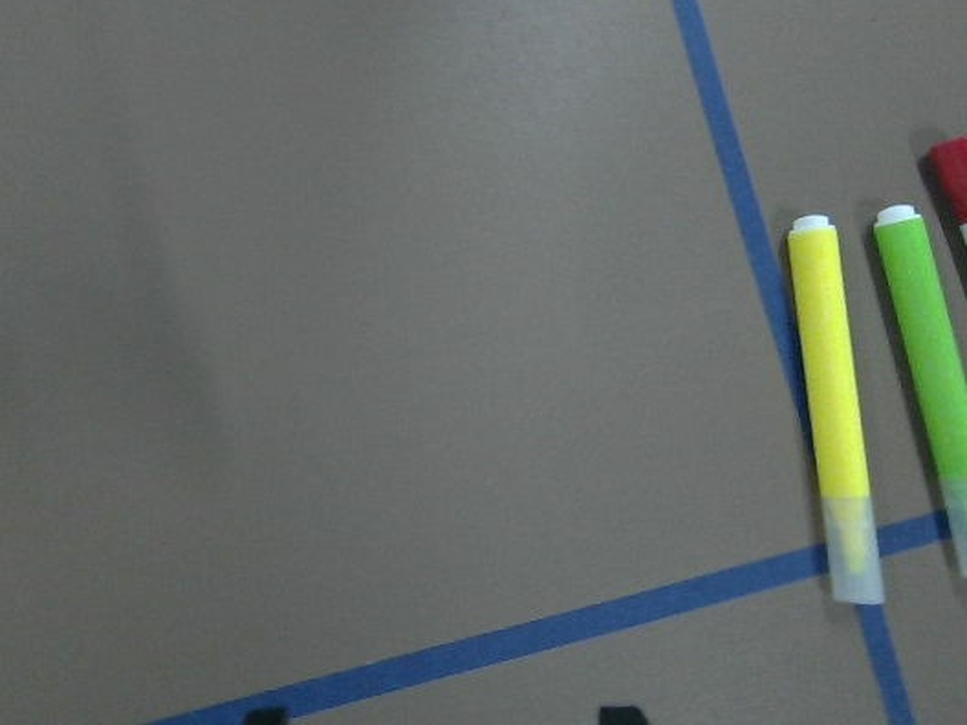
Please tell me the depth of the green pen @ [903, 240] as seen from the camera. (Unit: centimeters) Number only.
31.1
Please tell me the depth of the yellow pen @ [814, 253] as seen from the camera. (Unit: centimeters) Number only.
30.7
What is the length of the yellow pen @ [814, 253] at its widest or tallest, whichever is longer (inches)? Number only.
5.4
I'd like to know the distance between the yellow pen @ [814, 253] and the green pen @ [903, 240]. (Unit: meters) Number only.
0.036
